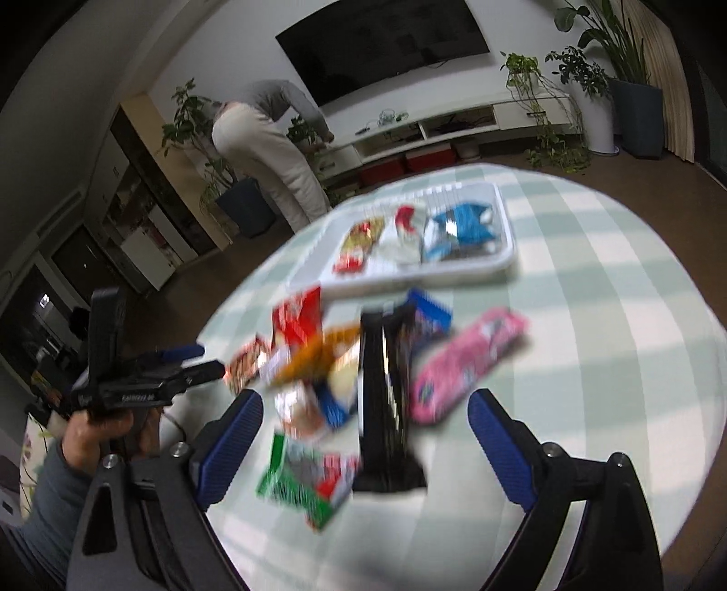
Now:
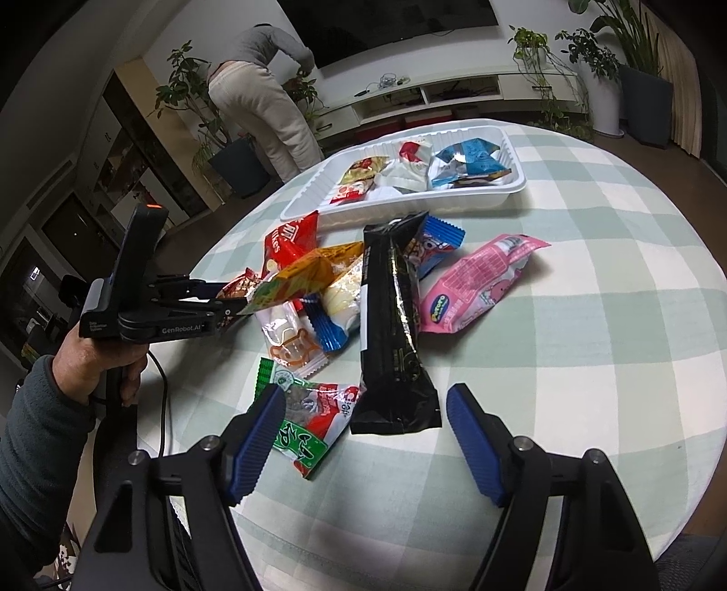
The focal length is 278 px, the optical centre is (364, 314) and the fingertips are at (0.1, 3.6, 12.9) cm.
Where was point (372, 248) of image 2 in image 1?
[367, 338]
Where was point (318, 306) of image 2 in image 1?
[322, 384]
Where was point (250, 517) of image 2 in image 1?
[268, 559]
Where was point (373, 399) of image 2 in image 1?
[369, 467]
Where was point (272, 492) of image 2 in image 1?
[287, 541]
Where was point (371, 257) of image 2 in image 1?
[366, 347]
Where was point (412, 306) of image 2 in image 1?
[400, 392]
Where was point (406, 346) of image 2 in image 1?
[395, 428]
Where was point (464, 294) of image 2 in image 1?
[448, 379]
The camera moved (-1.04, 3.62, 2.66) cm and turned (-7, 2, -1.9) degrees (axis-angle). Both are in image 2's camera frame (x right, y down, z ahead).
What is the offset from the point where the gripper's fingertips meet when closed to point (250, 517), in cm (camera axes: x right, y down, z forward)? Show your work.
Match in image 1: (268, 559)
Lens distortion: too large to triangulate
Depth ≈ 13.0 cm
Right of the camera ≈ -7.2 cm
Down from the camera ≈ 12.8 cm
Offset = (right, down, depth) − fingertips = (-7.2, 12.8, 13.0) − (0.1, 3.6, 12.9) = (-7.3, 9.2, 0.1) cm
If I closed now, would that point be between the fingertips? no
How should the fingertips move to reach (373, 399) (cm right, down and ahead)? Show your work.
Match in image 1: (369, 467)
Lens distortion: too large to triangulate
Depth ≈ 14.5 cm
Right of the camera ≈ 0.4 cm
Down from the camera ≈ 4.6 cm
Offset = (right, down, depth) − fingertips = (0.4, 4.6, 14.5) − (0.1, 3.6, 12.9) = (0.3, 1.0, 1.6) cm
If I closed now, would that point be between the fingertips? maybe
